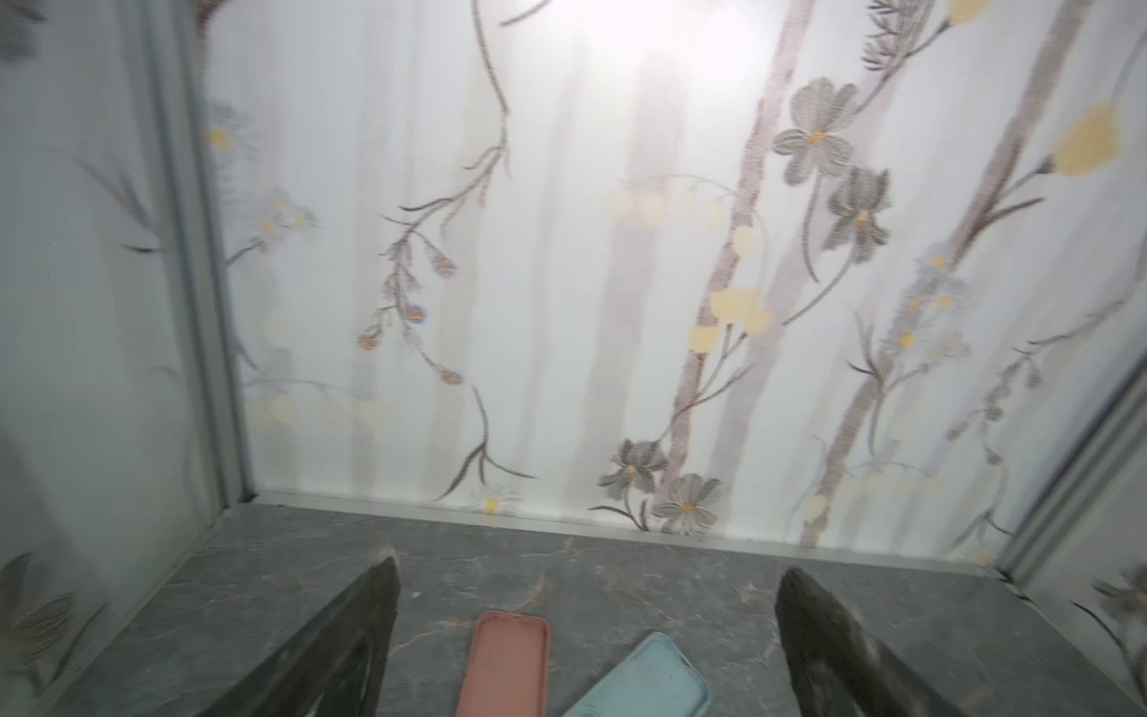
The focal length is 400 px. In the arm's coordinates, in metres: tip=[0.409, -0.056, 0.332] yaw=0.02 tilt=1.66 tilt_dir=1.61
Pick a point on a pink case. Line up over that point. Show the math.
Pink case: at (509, 664)
Where the gripper would land: below the picture
Offset right in the picture ≈ 0.002 m
Offset up in the picture ≈ 0.184 m
Picture right, in the arm's axes = (cos(yaw), sin(yaw)) = (cos(0.02), sin(0.02)) = (1.000, 0.020)
Picture up, in the arm's axes = (-sin(yaw), cos(yaw)) = (-0.020, 1.000)
Move = offset right · picture right + offset up · picture up = 0.002 · (1.000, 0.020) + 0.184 · (-0.020, 1.000) = (-0.002, 0.184) m
New position = tip + move = (0.409, -0.056) + (-0.002, 0.184) = (0.407, 0.128) m
Distance to move = √((-0.002)² + 0.184²) = 0.184 m
Lined up before moving (within 0.02 m)? 0.184 ≥ 0.02, so no
